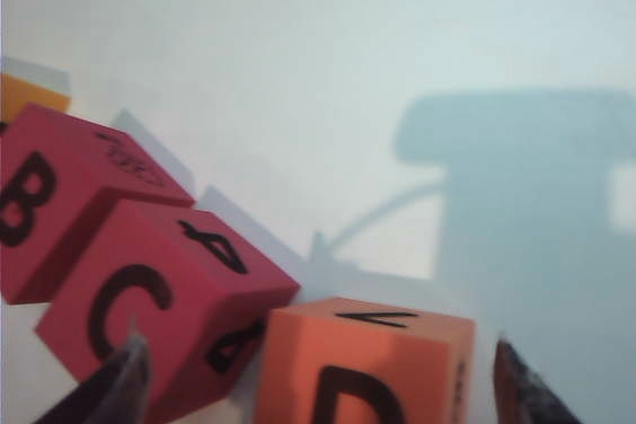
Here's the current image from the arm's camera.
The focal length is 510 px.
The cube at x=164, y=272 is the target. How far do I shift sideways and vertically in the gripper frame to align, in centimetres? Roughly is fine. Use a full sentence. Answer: To line the gripper up with the cube at x=164, y=272 in its own frame, it should move 5 cm to the left and 3 cm down.
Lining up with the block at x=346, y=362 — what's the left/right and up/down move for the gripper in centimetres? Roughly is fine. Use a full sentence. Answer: The horizontal and vertical correction to target the block at x=346, y=362 is 0 cm to the right and 3 cm down.
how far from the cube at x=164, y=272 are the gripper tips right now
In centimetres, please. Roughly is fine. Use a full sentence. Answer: The distance separating the cube at x=164, y=272 from the fingertips is 8 cm.
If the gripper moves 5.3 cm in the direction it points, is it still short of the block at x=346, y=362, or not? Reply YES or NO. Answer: NO.
